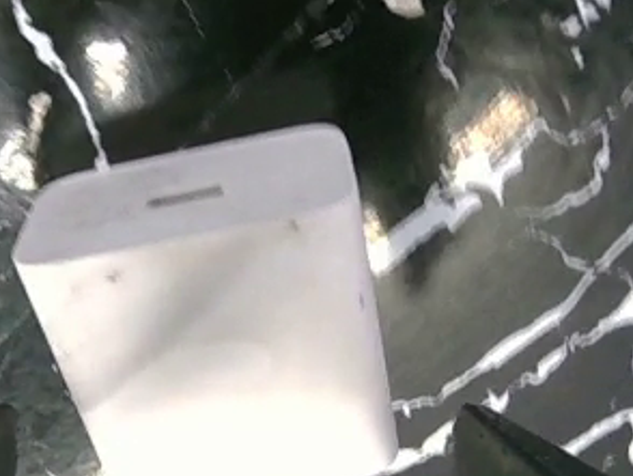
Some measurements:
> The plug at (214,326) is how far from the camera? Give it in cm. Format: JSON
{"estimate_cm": 13.0}
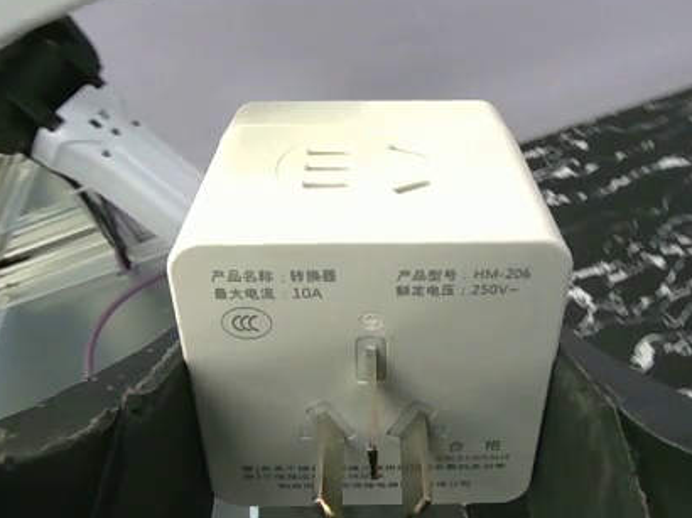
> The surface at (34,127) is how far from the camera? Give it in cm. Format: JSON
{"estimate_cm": 44.3}
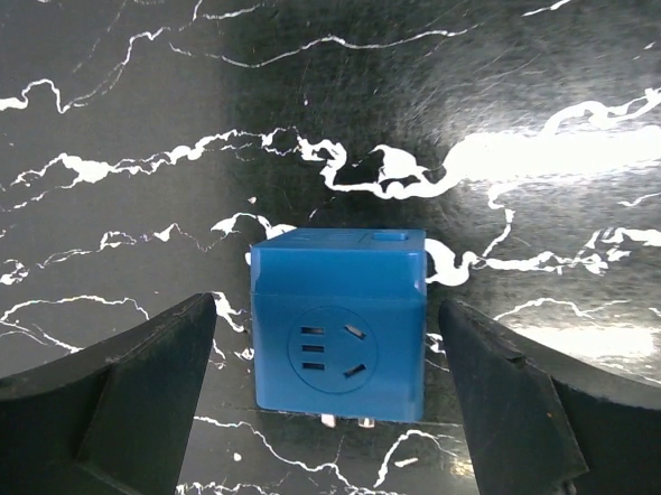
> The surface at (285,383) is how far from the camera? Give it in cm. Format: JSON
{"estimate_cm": 15.1}
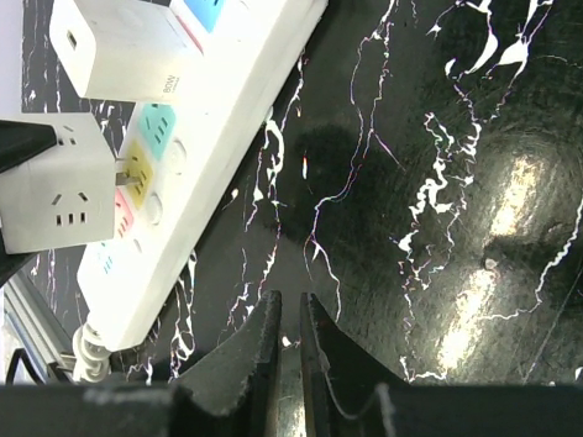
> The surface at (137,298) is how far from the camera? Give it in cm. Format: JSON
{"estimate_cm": 32.7}
